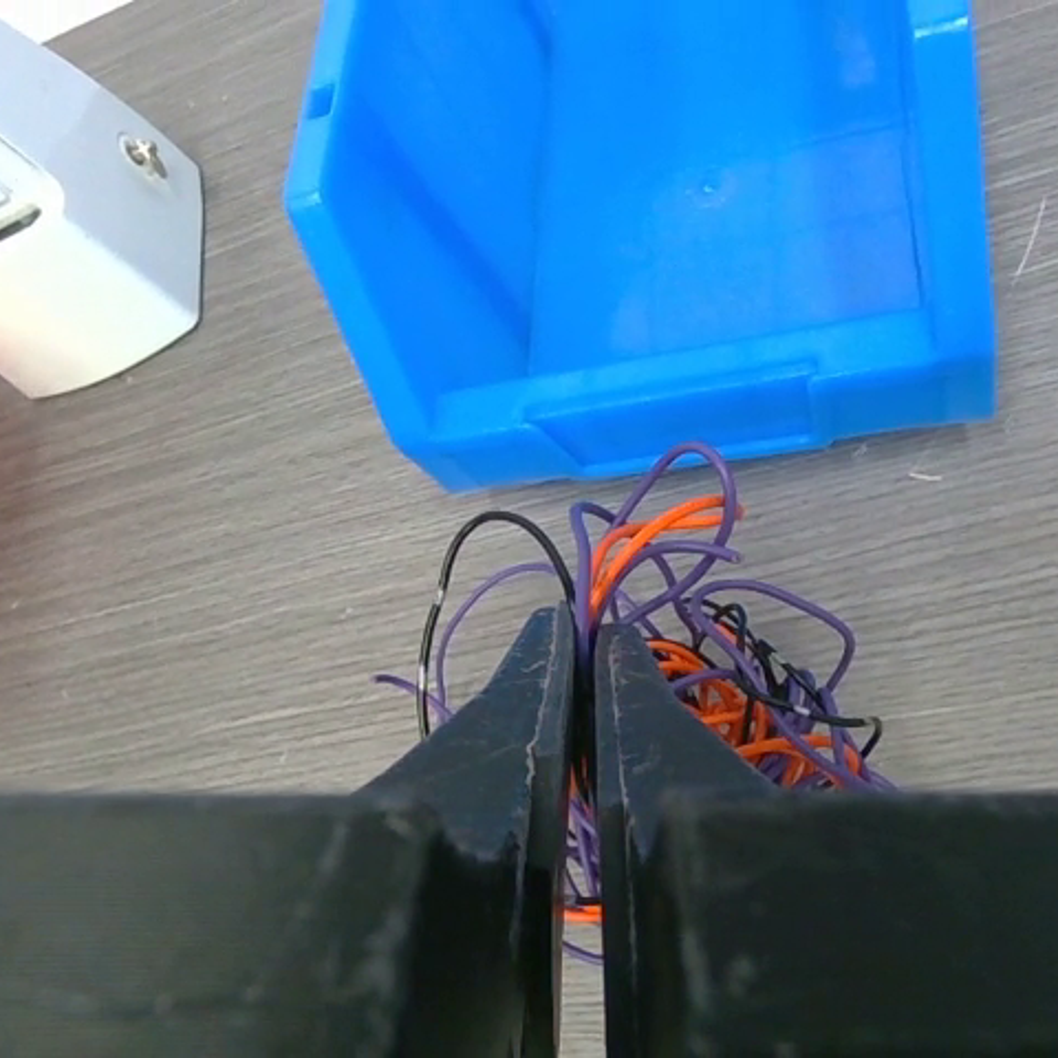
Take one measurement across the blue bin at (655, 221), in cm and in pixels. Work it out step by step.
True span ~ 15.4 cm
Edges: (303, 245), (990, 245)
Span in the image = 990 - 303 = 687 px
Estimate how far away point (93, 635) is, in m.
0.347
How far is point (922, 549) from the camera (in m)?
0.251
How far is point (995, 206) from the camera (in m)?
0.282
